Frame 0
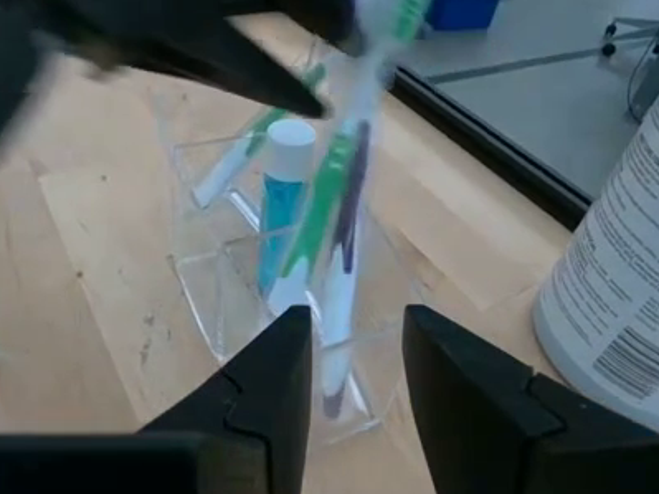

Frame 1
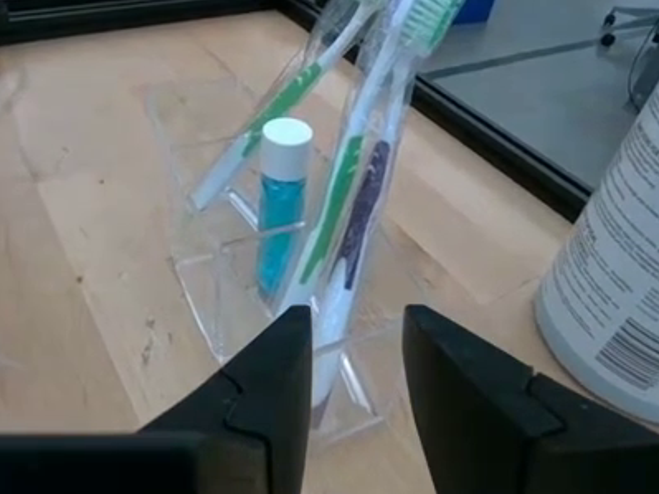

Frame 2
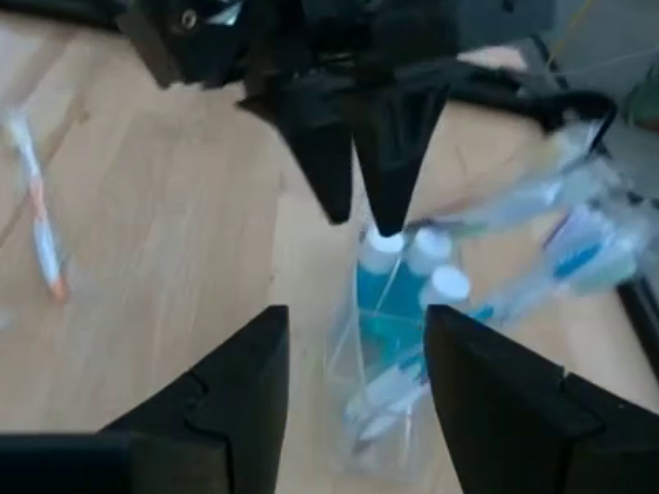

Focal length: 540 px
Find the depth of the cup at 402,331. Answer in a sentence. From where the picture was taken, the cup at 402,331 is about 12.1 inches away.
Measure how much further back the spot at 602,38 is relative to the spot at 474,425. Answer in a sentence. Taking the spot at 474,425 as the reference, the spot at 602,38 is farther away by 117.7 inches.
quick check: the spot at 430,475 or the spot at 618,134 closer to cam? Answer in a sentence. Looking at the spot at 430,475 and the spot at 618,134, what sits nearer the lens is the spot at 430,475.
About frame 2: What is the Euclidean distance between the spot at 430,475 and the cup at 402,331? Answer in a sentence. The spot at 430,475 and the cup at 402,331 sit about 3.5 inches from each other.
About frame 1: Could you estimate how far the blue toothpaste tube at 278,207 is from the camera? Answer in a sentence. The distance between the lens and the blue toothpaste tube at 278,207 is 9.6 inches.
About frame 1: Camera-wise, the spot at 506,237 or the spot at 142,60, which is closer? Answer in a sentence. In the comparison between the spot at 506,237 and the spot at 142,60, the closer to the camera is the spot at 506,237.
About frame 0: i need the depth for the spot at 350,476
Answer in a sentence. In camera coordinates, the spot at 350,476 has a depth of 8.8 inches.
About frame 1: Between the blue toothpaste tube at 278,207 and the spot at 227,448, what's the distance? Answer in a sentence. From the blue toothpaste tube at 278,207 to the spot at 227,448 it is 8.1 inches.
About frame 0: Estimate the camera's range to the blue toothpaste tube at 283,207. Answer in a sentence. The blue toothpaste tube at 283,207 lies at roughly 9.6 inches from the camera.
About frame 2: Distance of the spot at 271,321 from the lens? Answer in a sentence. The spot at 271,321 has a depth from the camera of 3.8 inches.
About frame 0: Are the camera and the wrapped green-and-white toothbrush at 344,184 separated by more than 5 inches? Yes.
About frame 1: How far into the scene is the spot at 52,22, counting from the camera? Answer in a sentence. Measured from the camera, the spot at 52,22 is 18.2 inches away.
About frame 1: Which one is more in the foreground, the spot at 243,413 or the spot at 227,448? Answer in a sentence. Between the spot at 243,413 and the spot at 227,448, the one more in the foreground is the spot at 227,448.
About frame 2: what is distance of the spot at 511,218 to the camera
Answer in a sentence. The spot at 511,218 is at a depth of 11.1 inches.
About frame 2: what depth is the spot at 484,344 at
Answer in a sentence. The spot at 484,344 lies at roughly 3.4 inches from the camera.
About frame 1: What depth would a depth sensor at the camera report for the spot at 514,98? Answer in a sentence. The camera sees the spot at 514,98 at a depth of 91.4 inches.
